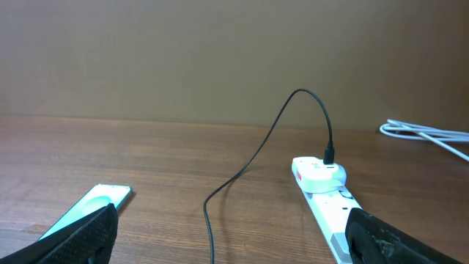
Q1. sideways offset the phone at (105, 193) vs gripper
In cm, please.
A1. Left: 20.3 cm

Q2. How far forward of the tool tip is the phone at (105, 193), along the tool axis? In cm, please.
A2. Approx. 22.6 cm

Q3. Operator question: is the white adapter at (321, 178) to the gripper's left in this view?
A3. Nope

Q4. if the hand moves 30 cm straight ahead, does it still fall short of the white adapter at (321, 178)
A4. Nope

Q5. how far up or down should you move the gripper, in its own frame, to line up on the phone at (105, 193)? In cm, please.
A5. Down: 17.5 cm

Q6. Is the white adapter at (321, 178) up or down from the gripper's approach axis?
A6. Down

